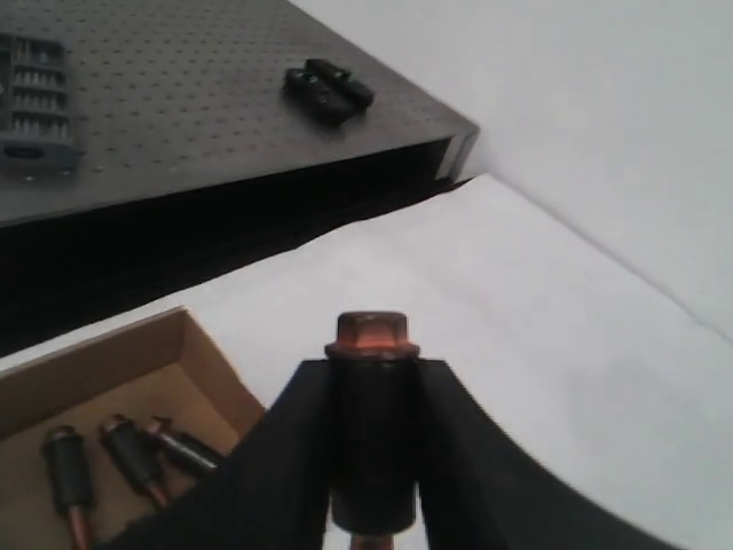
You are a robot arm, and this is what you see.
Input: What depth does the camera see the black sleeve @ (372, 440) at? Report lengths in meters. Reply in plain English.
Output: From the lens, the black sleeve @ (372, 440) is about 0.106 metres away.
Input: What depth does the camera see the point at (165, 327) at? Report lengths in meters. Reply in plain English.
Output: From the lens, the point at (165, 327) is about 0.336 metres away.
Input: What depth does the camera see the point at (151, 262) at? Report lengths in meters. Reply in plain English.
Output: From the lens, the point at (151, 262) is about 0.415 metres away.
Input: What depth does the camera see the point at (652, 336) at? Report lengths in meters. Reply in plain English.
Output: From the lens, the point at (652, 336) is about 0.561 metres away.
